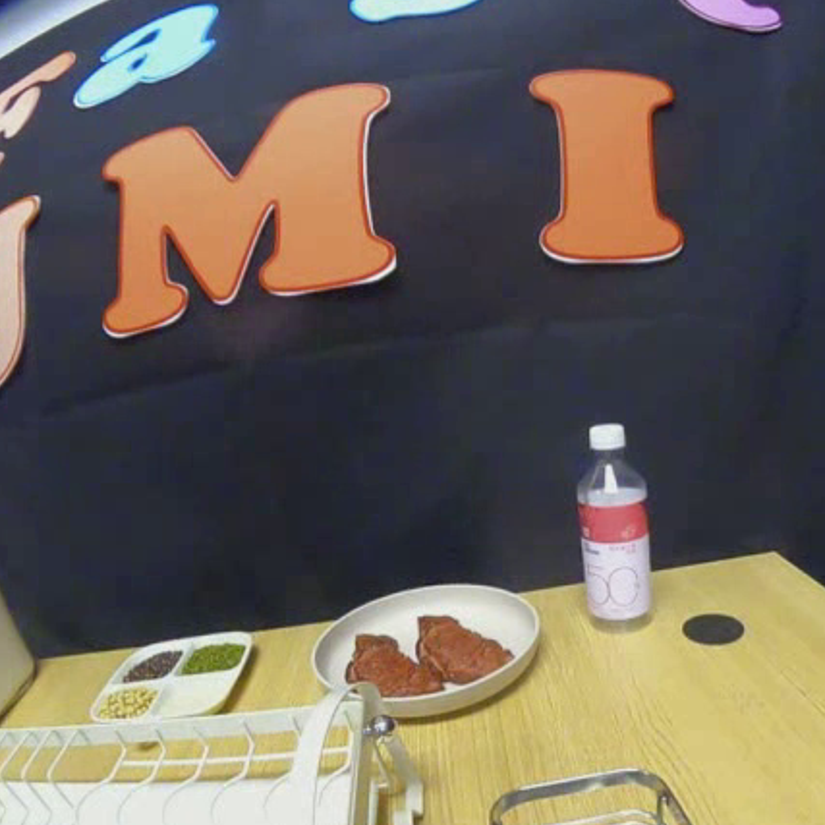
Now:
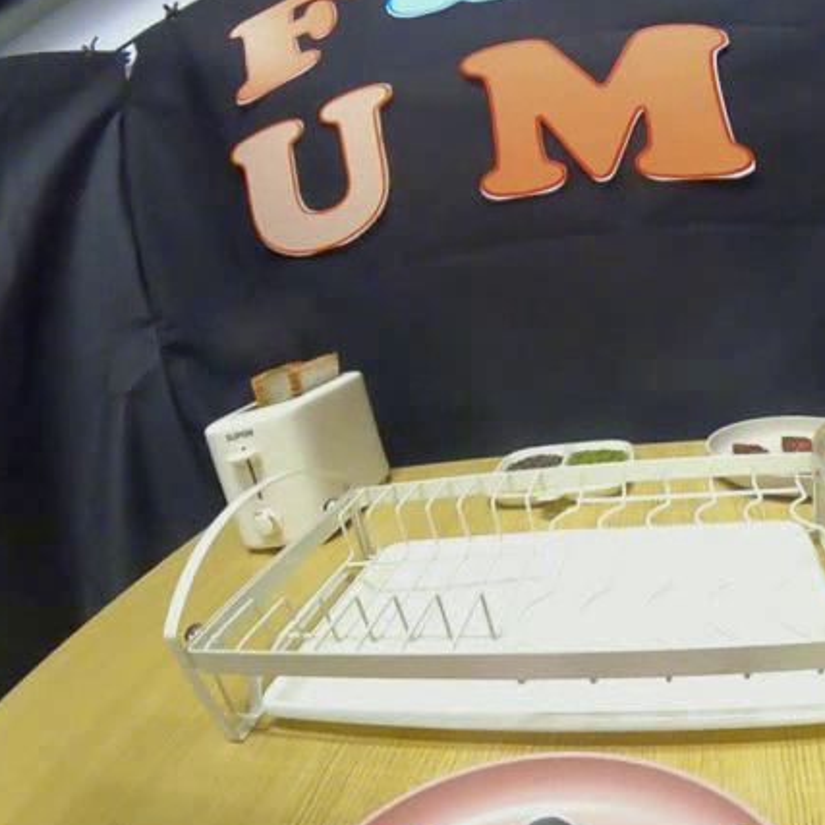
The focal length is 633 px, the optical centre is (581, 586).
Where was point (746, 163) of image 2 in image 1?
[385, 260]
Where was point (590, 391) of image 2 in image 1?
[224, 564]
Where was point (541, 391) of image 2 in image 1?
[174, 559]
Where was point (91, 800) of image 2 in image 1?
out of view
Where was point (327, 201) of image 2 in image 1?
out of view
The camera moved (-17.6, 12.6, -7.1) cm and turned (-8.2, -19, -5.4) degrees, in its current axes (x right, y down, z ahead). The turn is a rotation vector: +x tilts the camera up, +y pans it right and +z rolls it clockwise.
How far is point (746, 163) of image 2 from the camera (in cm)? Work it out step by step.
Same point in image 1: (385, 260)
Lens distortion: too large to triangulate
Depth by eye ≈ 57.4 cm
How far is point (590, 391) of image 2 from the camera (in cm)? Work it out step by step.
Same point in image 1: (224, 564)
Lens distortion: too large to triangulate
Depth by eye ≈ 77.2 cm
